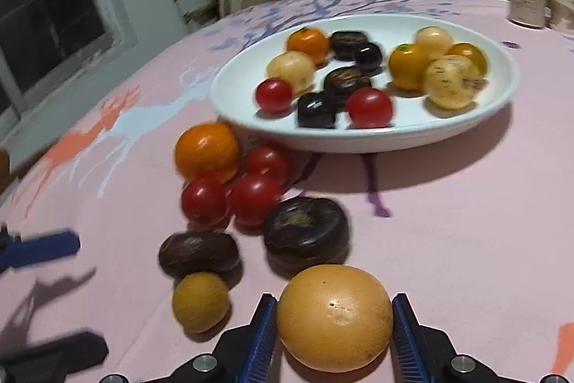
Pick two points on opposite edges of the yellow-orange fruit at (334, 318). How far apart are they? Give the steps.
Actual size ~ 4.1 cm
Endpoints: (334, 264), (334, 373)
Size in pixels = 373 - 264 = 109 px
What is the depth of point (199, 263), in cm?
13.9
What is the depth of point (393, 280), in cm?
14.8
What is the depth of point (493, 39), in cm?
33.6
